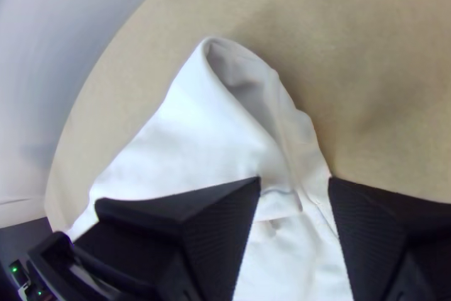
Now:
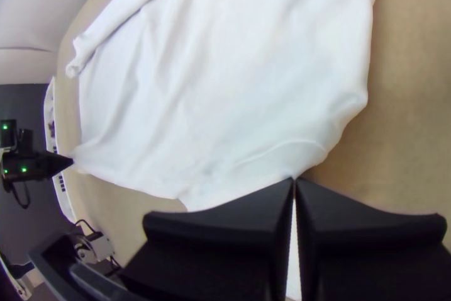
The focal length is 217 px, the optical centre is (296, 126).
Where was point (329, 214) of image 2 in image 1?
on the gripper
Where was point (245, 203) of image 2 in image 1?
on the gripper
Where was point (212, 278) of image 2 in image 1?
on the gripper
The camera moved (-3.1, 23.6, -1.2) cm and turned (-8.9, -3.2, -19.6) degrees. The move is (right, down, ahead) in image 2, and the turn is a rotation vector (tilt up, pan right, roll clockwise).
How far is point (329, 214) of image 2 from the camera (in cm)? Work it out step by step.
Same point in image 1: it moves with the camera, so can't triangulate
Depth by eye ≈ 5.3 cm
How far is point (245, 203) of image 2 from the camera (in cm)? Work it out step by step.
Same point in image 1: it moves with the camera, so can't triangulate
Depth by eye ≈ 6.5 cm
